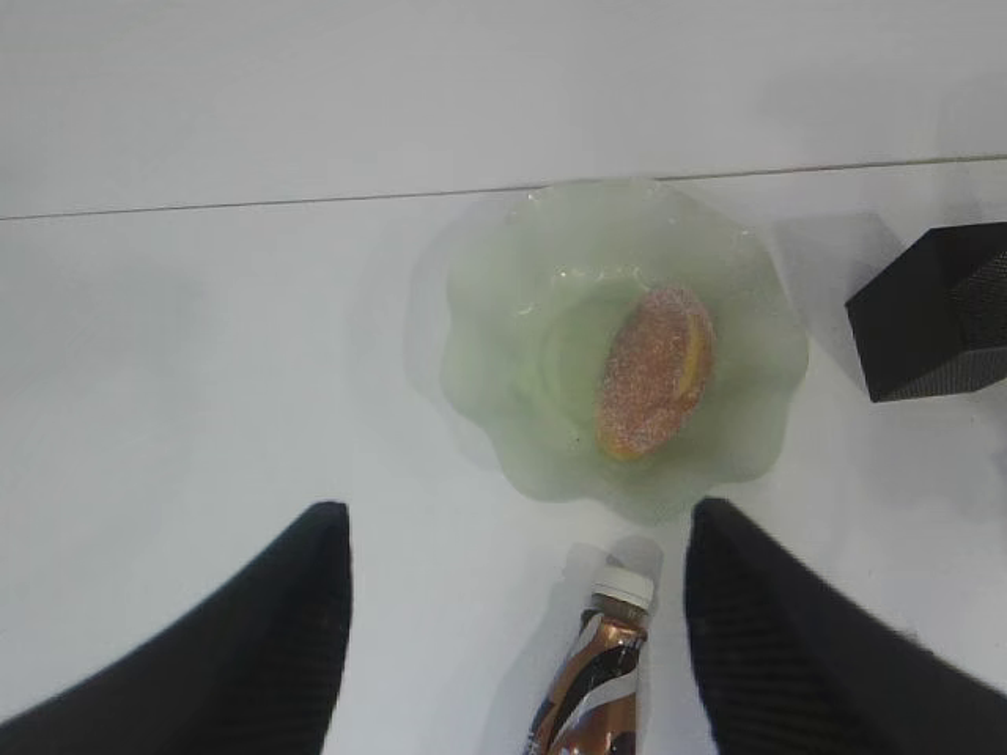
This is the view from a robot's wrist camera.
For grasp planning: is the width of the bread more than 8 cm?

no

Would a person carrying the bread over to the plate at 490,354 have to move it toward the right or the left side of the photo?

left

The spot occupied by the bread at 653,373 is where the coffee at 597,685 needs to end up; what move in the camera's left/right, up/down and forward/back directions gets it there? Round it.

right by 4 cm, up by 16 cm, forward by 4 cm

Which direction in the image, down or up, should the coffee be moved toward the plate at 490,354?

up

